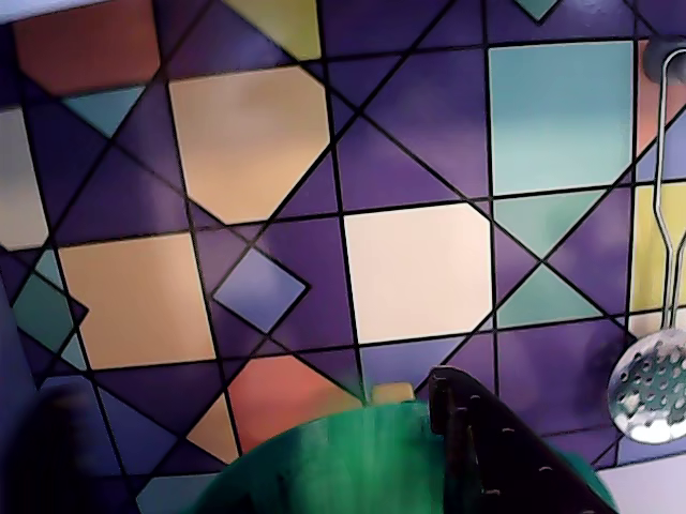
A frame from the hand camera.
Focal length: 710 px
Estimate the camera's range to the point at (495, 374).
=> 0.286 meters
